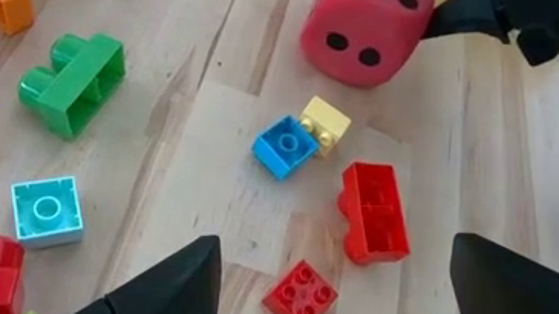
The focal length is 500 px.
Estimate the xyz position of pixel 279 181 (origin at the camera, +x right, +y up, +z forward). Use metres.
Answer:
(0.000, -0.017, 0.348)

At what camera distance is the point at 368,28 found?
0.359 meters

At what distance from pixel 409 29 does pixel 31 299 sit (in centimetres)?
29.5

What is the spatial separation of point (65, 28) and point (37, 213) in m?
0.149

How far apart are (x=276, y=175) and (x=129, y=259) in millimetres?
109

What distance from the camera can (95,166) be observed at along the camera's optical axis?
1.027 ft

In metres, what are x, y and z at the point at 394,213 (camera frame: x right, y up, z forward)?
(0.076, -0.037, 0.322)

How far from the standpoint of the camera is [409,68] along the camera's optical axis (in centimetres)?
44.5

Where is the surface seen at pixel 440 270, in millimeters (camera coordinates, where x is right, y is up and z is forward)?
(118, -83, 356)

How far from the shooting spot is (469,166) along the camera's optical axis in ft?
1.355

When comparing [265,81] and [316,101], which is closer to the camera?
[316,101]

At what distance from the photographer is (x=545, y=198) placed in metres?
0.424

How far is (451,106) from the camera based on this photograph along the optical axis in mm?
439

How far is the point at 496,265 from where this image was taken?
0.086m

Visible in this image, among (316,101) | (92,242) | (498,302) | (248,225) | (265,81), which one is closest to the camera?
(498,302)

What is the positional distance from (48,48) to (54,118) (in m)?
0.071

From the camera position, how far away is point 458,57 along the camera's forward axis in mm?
474

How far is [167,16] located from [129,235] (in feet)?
0.582

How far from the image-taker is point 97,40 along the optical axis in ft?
1.046

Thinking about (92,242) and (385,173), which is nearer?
(92,242)

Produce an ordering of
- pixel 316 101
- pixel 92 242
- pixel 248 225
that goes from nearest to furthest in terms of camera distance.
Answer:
pixel 92 242
pixel 248 225
pixel 316 101

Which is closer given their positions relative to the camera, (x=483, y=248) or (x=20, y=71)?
(x=483, y=248)

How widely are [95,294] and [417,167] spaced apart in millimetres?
252
